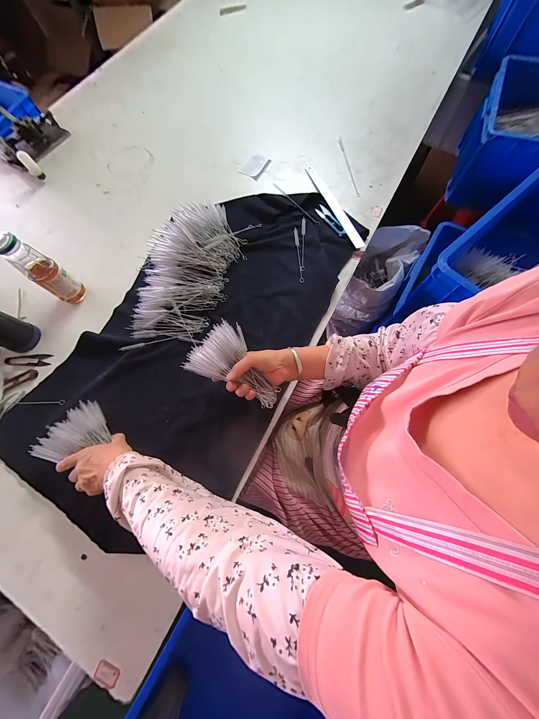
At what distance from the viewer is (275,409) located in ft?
1.57

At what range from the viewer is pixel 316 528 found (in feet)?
1.47

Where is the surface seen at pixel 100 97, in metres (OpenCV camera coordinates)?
(-0.614, -0.951, 0.861)

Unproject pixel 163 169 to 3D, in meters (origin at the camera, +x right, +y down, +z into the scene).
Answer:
(-0.311, -0.560, 0.698)

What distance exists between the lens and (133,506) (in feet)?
1.00

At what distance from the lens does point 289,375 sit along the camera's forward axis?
0.43 metres

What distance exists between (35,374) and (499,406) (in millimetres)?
757

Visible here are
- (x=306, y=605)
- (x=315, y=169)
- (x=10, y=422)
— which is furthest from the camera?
(x=315, y=169)

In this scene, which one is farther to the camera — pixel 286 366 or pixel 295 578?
pixel 286 366

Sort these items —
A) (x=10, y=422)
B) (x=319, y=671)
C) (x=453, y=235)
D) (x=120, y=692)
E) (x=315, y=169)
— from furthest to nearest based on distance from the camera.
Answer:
1. (x=453, y=235)
2. (x=315, y=169)
3. (x=10, y=422)
4. (x=120, y=692)
5. (x=319, y=671)

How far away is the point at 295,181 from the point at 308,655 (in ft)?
2.97

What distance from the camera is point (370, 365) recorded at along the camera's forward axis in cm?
41.3

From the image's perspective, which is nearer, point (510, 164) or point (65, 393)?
point (65, 393)

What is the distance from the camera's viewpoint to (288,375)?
1.397 ft

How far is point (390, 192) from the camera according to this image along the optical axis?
2.123ft

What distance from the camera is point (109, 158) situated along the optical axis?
2.451ft

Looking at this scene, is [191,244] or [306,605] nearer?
[306,605]

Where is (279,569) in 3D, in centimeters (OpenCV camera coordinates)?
(0.8, 18.0, 20.3)

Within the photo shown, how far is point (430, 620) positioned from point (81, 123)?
1.36m

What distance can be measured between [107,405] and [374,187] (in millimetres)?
865

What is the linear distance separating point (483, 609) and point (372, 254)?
1.04 meters

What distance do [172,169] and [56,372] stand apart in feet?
2.03

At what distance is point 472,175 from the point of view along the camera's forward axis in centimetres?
79.4
